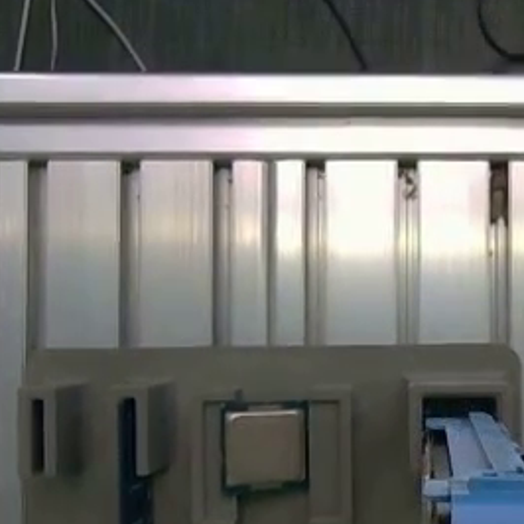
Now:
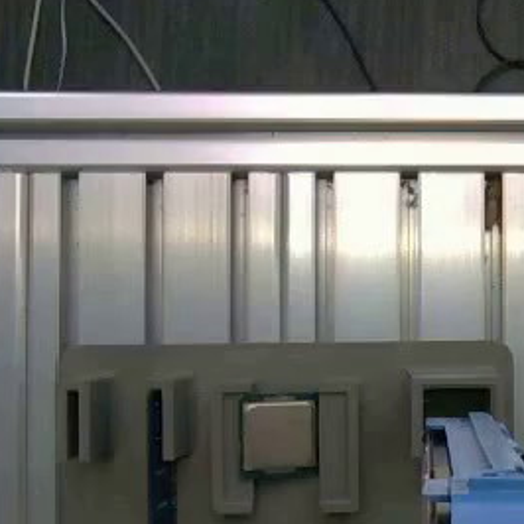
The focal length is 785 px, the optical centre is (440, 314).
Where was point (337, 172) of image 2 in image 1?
[329, 160]
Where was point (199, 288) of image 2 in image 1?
[179, 287]
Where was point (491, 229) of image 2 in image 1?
[497, 222]
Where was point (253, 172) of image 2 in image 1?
[237, 160]
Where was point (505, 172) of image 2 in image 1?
[512, 160]
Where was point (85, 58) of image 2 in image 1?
[77, 51]
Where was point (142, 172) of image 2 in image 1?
[117, 160]
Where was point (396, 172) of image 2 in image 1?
[394, 160]
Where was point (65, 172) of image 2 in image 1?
[33, 160]
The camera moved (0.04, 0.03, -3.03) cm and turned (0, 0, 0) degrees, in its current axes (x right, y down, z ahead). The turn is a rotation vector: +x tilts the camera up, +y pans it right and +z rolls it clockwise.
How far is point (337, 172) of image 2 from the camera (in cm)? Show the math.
Same point in image 1: (329, 160)
Lens distortion: small
Without the rotation = (329, 160) rotated by (0, 0, 0) degrees = (329, 160)
Shift in y = 160 - 172 = -12 px
Pixels from centre = 160 - 314 = -154 px
Depth = (focal length * move down - pixels from centre * move ahead) / shift = (785 * 0.03 - (-154) * (-3.03)) / (-12) = (23.55 - 466.62) / (-12) = -443.07 / (-12) = 36.9 cm
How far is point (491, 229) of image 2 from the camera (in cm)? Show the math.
Same point in image 1: (497, 222)
Lens distortion: small
Without the rotation = (497, 222) rotated by (0, 0, 0) degrees = (497, 222)
Shift in y = 222 - 229 = -7 px, too small to triangulate
Depth ≈ 37.8 cm
